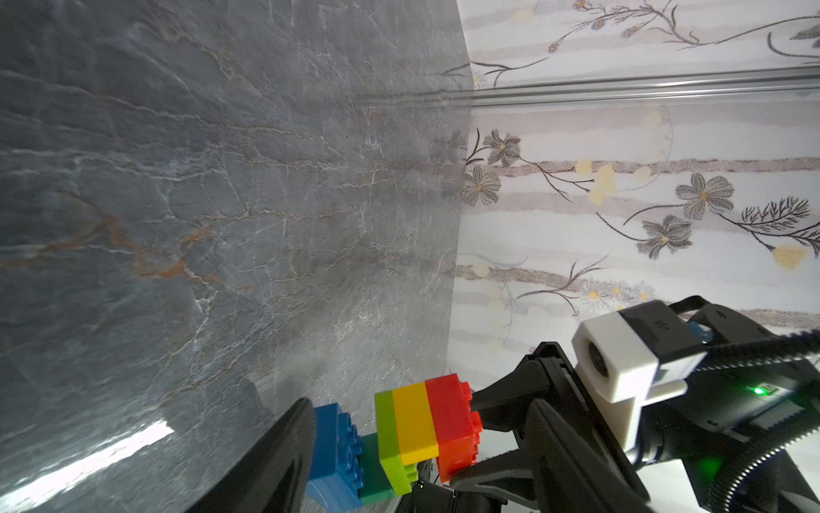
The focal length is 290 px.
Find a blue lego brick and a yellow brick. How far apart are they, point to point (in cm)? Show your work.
Blue lego brick: pixel (337, 479), depth ≈ 13.9 cm
Yellow brick: pixel (414, 417), depth ≈ 15.2 cm
Difference across the image ≈ 4.3 cm
Depth difference = 15.2 - 13.9 = 1.3 cm
Total distance = sqrt(difference across the image^2 + depth difference^2) = sqrt(4.3^2 + 1.3^2) = 4.5 cm
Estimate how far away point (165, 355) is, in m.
0.116
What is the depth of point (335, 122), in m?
0.210
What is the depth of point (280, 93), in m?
0.160
